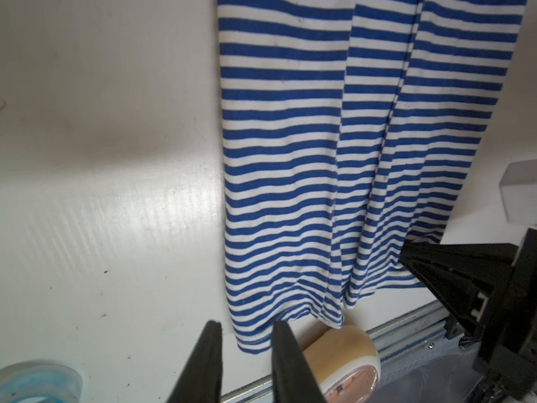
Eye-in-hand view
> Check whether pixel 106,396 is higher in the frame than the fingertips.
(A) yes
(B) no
(B) no
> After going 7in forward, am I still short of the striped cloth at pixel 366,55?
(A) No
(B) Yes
(A) No
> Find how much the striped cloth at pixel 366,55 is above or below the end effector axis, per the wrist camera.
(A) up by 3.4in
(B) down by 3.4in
(A) up by 3.4in
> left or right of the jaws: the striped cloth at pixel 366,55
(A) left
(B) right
(B) right
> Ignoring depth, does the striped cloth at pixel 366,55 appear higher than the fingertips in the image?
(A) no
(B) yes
(B) yes
